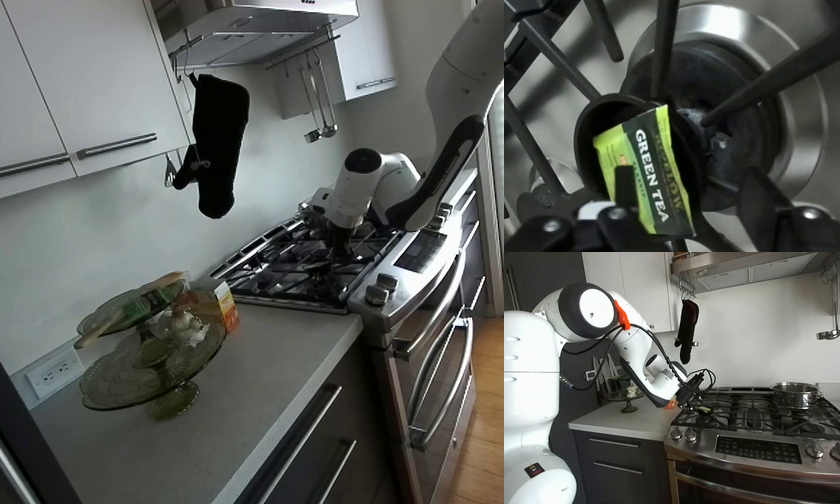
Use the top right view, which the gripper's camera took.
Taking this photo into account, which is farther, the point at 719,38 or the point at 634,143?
the point at 719,38

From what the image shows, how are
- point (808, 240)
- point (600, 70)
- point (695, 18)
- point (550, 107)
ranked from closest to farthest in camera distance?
point (808, 240) → point (695, 18) → point (600, 70) → point (550, 107)

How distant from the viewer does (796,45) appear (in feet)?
0.873

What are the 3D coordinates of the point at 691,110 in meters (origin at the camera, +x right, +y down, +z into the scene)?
(0.012, -0.010, 0.283)

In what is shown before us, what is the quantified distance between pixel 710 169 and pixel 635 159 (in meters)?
0.071

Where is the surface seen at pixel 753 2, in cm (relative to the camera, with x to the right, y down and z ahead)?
(4.7, -7.4, 27.1)

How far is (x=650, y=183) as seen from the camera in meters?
0.228

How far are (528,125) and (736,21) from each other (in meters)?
0.284

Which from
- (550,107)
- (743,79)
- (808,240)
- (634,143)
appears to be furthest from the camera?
(550,107)

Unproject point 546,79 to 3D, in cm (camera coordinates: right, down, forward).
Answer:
(-13.0, -4.8, 43.2)

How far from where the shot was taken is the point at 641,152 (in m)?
0.228

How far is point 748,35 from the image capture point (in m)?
0.275

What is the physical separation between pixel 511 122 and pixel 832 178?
23.7cm

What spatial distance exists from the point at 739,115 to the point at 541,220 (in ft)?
0.553

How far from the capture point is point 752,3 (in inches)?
10.69

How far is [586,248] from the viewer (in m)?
0.114

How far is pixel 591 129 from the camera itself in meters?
0.255

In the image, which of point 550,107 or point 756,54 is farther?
point 550,107

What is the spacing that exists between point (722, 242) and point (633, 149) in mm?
68

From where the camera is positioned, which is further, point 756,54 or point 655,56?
point 756,54

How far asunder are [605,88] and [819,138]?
177 mm

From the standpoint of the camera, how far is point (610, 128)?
9.94 inches

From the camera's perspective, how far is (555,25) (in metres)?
0.307
